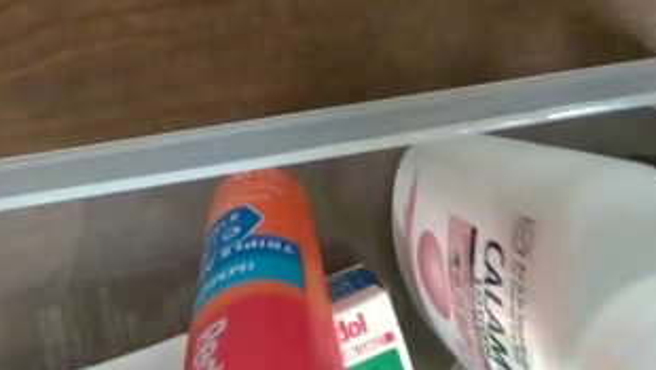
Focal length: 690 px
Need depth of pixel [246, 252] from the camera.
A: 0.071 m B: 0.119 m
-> B: 0.119 m
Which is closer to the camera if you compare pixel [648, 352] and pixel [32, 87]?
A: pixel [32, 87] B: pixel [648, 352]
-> B: pixel [648, 352]
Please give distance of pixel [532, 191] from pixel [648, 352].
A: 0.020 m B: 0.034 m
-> B: 0.034 m
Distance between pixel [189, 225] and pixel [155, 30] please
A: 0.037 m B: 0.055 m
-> B: 0.055 m
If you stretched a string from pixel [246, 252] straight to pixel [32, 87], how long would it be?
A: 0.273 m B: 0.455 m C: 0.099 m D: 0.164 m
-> C: 0.099 m
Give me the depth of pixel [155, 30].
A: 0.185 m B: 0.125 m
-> A: 0.185 m
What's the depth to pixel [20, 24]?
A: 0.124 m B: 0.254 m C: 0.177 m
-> C: 0.177 m
